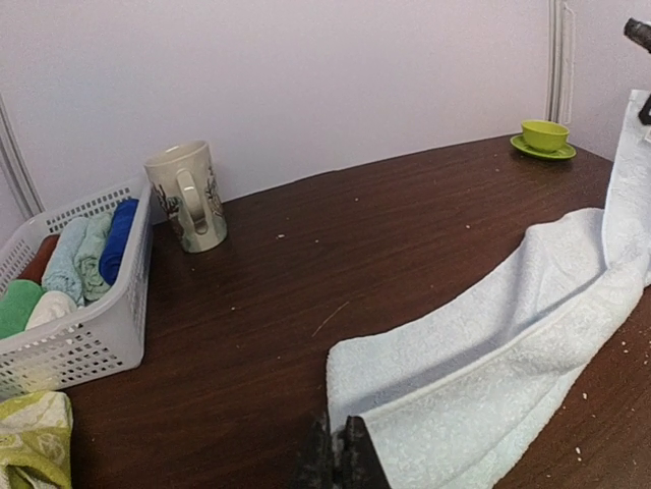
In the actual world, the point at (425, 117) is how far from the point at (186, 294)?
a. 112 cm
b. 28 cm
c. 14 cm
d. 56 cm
d
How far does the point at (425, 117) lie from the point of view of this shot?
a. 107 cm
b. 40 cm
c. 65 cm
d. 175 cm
c
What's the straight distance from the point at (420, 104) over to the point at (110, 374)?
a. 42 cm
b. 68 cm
b
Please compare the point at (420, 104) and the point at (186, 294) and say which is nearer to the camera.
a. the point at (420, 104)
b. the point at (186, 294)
b
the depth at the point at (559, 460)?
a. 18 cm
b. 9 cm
a
